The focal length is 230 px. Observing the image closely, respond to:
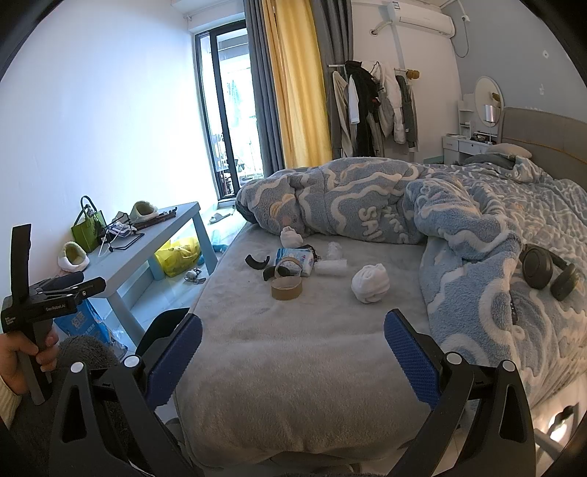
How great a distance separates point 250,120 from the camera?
7.408 feet

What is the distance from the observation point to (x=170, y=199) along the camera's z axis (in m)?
1.640

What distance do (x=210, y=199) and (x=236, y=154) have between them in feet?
2.039

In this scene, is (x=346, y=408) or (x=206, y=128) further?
(x=206, y=128)

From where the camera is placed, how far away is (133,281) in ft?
3.755

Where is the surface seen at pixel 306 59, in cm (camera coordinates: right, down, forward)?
(12.8, -180.2, 159.6)

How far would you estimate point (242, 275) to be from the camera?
0.449 metres

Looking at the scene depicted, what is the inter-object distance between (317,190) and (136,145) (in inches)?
55.18

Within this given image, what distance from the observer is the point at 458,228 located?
28.0 centimetres

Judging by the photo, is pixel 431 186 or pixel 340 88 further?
pixel 340 88

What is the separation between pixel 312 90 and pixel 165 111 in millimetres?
1355

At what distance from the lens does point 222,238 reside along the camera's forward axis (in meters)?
1.777

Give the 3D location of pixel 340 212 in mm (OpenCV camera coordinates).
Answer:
(115, -84, 531)

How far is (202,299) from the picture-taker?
15.86 inches

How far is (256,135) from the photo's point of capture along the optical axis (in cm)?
234.3

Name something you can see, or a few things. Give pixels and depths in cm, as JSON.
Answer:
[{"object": "bed", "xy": [294, 385], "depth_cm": 23.2}]

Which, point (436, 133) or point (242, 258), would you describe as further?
point (436, 133)

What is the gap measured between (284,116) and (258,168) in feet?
2.627
